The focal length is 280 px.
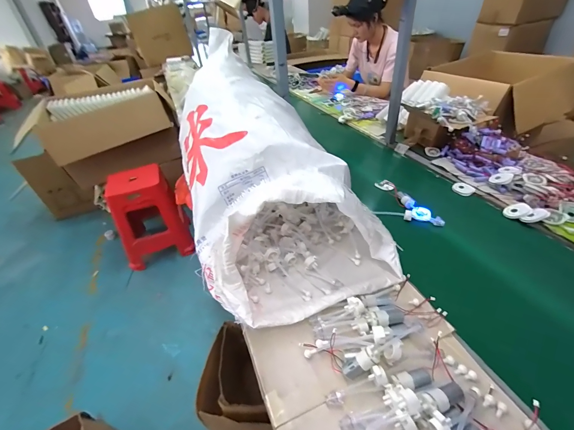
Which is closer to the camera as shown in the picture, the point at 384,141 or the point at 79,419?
the point at 79,419

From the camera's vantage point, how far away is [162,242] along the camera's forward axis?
6.375ft

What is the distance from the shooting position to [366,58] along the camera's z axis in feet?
6.359

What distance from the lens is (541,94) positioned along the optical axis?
1.686 m

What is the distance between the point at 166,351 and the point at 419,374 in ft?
4.218

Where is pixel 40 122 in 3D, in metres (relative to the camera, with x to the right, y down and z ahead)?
(-1.627, -0.612, 1.823)

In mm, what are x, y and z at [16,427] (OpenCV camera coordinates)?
(-1357, 1066, 1384)

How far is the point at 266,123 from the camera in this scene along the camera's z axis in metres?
0.639

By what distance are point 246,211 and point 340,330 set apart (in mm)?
280

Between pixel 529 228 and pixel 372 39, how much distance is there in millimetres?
1606

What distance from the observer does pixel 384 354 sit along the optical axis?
0.452 m

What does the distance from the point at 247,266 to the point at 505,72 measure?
2.104 metres

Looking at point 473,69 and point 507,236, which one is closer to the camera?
point 507,236

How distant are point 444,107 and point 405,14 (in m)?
0.355

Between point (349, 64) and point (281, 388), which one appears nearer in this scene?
point (281, 388)

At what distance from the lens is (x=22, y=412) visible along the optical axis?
1.412 metres

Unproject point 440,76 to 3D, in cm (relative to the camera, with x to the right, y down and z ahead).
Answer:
(82.3, -74.0, 147.6)

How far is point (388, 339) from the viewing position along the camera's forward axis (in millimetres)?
455

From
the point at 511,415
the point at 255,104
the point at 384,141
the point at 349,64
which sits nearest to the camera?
the point at 511,415

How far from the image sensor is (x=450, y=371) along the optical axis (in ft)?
1.432

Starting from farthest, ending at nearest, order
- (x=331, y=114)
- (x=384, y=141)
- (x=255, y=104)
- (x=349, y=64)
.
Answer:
(x=349, y=64)
(x=331, y=114)
(x=384, y=141)
(x=255, y=104)

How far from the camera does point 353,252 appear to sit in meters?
0.655

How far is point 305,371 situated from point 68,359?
1.701 meters
